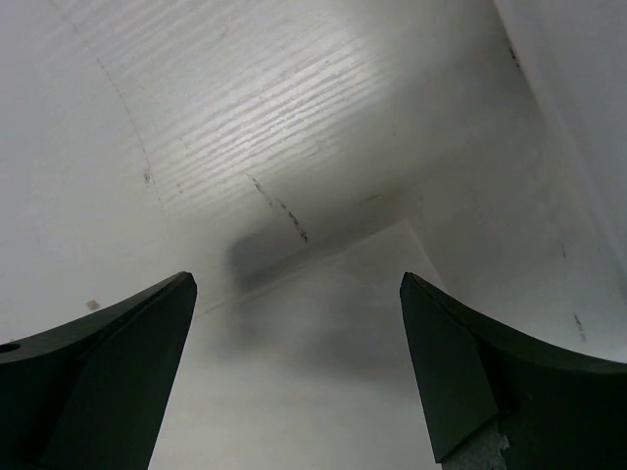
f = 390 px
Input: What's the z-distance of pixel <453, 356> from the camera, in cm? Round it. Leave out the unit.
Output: 10
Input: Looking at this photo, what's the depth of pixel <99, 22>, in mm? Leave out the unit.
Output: 148
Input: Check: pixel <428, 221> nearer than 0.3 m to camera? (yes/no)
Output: yes
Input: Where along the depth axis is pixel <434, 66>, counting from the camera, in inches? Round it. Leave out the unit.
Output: 6
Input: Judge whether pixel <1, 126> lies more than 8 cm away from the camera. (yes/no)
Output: yes
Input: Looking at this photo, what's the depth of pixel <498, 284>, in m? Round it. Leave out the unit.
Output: 0.16
